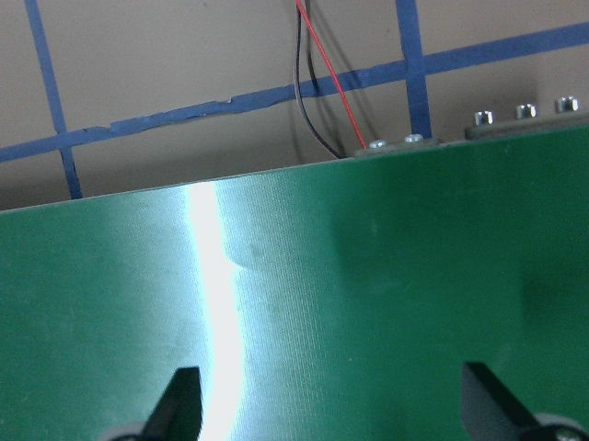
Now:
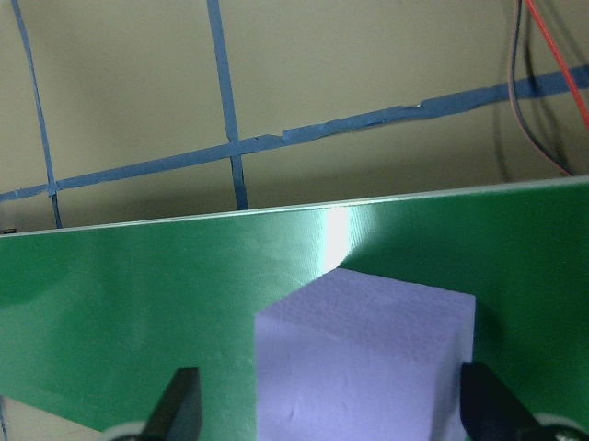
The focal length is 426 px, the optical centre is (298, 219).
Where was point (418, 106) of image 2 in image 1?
[229, 101]
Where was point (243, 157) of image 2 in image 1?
[73, 149]
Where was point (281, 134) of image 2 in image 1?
[109, 126]
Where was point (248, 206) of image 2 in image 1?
[83, 197]
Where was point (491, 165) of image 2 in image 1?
[290, 153]
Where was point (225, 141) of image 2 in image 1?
[53, 133]
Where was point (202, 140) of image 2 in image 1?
[28, 132]
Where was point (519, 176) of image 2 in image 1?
[311, 161]
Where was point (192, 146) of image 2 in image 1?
[19, 139]
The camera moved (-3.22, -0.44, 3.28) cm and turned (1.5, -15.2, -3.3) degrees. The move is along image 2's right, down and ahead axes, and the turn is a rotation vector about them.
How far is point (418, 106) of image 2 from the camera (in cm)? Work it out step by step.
In image 1: (229, 101)
Lens distortion: small
With the camera's turn undone = (229, 101) rotated by (-1.5, 15.2, 3.3) degrees = (349, 113)
Parallax in x = 349 - 418 = -69 px
Pixels from centre = 349 - 298 = 51 px
Depth = (focal length * move right - pixels from centre * move ahead) / parallax = (426 * (-3.22) - 51 * 3.28) / (-69) = (-1371.72 - 167.28) / (-69) = -1539 / (-69) = 22.3 cm
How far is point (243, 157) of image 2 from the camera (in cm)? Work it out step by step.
In image 1: (73, 149)
Lens distortion: small
With the camera's turn undone = (73, 149) rotated by (-1.5, 15.2, 3.3) degrees = (207, 158)
Parallax in x = 207 - 243 = -36 px
Pixels from centre = 207 - 298 = -91 px
Depth = (focal length * move right - pixels from centre * move ahead) / parallax = (426 * (-3.22) - (-91) * 3.28) / (-36) = (-1371.72 - (-298.48)) / (-36) = -1073.24 / (-36) = 29.8 cm
